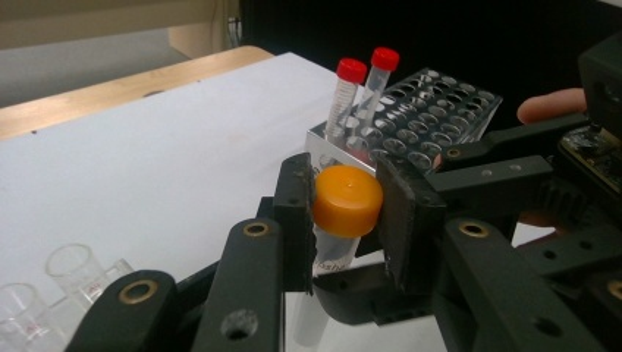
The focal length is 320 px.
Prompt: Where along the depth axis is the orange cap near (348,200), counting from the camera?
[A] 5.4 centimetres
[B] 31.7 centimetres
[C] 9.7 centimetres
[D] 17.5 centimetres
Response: C

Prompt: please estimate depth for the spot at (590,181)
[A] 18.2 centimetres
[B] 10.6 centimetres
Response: B

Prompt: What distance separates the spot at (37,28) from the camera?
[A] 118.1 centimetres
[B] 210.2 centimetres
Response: A

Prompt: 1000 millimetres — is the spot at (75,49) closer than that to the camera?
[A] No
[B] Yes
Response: A

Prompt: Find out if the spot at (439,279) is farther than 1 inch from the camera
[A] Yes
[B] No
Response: A

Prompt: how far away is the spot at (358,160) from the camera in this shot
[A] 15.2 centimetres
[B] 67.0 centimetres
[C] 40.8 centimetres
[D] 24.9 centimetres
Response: D

